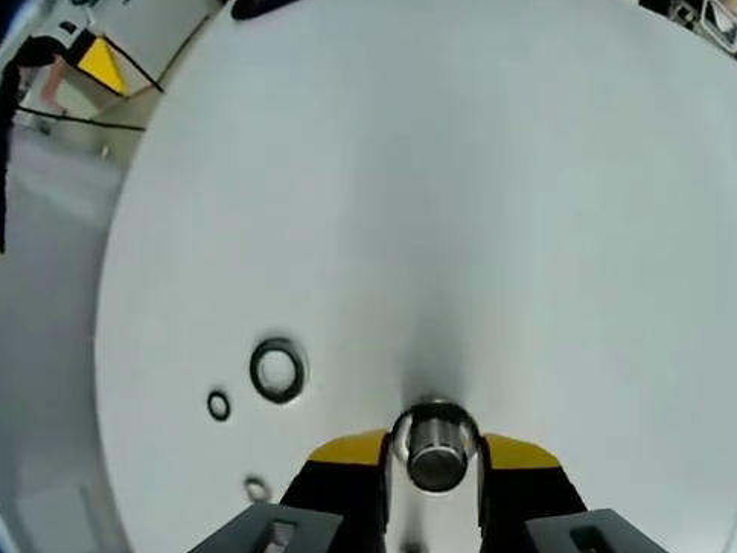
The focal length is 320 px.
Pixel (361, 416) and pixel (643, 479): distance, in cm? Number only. 17.3
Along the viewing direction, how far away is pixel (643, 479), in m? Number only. 0.108
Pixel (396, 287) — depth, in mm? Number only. 162
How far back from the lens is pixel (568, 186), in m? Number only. 0.156
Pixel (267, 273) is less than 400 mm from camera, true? yes
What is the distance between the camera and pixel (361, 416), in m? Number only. 0.151
